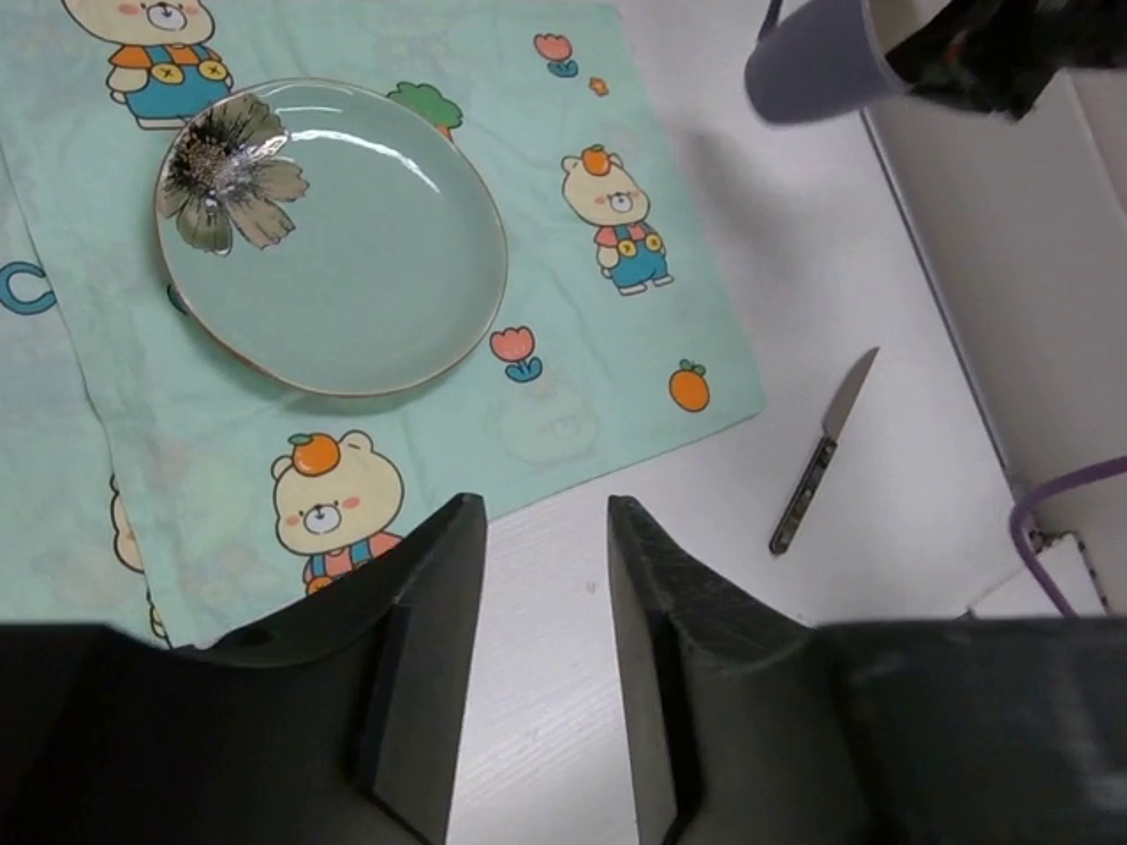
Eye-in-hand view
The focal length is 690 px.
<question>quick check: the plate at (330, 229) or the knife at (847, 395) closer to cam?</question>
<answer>It looks like the plate is nearer.</answer>
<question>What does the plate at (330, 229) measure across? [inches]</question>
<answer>I'd say 7.8 inches.</answer>
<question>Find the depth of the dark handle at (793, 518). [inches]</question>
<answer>It's about 20.7 inches away.</answer>
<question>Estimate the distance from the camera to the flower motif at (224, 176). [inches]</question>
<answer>About 15.2 inches.</answer>
